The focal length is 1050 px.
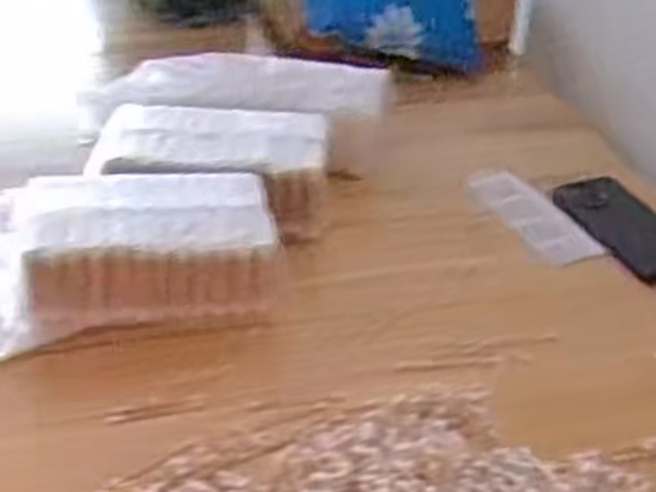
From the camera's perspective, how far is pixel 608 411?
73.8 centimetres

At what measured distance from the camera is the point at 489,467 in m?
0.667

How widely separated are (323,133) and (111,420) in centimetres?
33.2

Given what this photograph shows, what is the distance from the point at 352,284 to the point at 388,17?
414mm

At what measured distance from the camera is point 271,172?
0.884 meters

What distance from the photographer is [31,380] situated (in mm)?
752

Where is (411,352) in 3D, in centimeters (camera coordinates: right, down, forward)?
(6.3, 8.0, 79.0)

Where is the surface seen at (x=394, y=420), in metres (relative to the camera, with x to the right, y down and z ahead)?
(0.046, 0.120, 0.716)

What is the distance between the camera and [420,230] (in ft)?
2.953

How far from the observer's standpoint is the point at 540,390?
0.758m

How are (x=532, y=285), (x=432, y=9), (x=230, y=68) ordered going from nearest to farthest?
1. (x=532, y=285)
2. (x=230, y=68)
3. (x=432, y=9)

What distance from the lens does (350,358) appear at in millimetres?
780

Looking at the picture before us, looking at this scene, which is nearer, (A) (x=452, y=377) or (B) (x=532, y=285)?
(A) (x=452, y=377)

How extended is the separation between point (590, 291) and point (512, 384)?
5.09 inches

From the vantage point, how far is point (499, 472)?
2.175 ft

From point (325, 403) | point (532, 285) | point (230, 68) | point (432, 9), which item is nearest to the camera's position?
point (325, 403)

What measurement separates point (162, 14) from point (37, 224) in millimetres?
504

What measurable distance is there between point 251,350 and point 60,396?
0.140m

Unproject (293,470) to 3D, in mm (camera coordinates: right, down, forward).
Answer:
(-22, 145, 678)

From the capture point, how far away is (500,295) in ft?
2.760

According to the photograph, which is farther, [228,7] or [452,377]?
[228,7]

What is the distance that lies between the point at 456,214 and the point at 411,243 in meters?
0.061

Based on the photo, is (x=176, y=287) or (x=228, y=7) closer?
(x=176, y=287)
